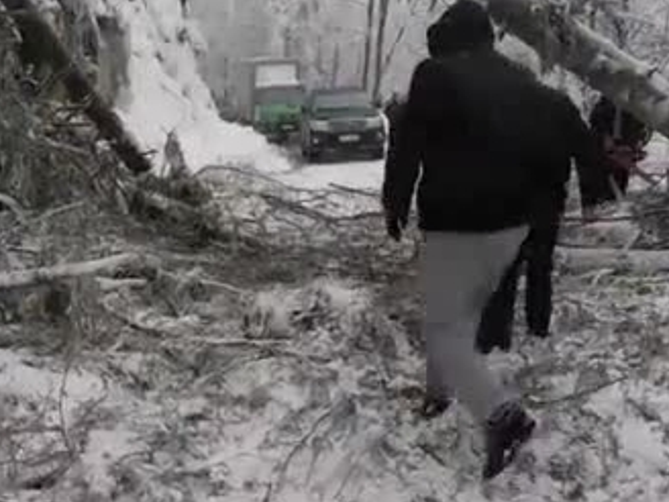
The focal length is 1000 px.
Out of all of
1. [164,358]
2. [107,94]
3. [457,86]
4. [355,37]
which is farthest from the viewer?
[355,37]

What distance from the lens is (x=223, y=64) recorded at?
122 feet

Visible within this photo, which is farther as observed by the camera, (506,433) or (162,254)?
(162,254)

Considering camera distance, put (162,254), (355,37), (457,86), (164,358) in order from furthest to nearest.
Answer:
(355,37), (162,254), (164,358), (457,86)

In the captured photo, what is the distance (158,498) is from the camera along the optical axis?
315cm

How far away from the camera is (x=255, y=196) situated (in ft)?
20.8

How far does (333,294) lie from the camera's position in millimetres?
4443

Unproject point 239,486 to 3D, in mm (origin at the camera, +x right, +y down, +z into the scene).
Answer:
(-304, 750, 3299)

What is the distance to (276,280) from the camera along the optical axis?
4.98 metres

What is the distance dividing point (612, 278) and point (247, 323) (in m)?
1.92

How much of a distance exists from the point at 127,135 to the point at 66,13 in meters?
3.19

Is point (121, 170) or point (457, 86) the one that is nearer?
point (457, 86)

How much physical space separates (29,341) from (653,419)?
7.91 ft

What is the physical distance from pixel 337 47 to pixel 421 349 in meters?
32.5

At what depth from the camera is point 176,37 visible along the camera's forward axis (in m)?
15.8

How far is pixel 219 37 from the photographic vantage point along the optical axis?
37.7 metres

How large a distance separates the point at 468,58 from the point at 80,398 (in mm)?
1838

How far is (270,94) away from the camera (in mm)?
22140

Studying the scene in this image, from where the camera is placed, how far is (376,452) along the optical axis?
3.46m

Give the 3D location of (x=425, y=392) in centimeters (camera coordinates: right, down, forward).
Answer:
(34, 52, 379)

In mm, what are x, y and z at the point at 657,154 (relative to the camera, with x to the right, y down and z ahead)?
(3097, -929, 9497)

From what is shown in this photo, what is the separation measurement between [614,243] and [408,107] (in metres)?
2.70

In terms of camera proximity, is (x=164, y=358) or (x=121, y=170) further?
(x=121, y=170)
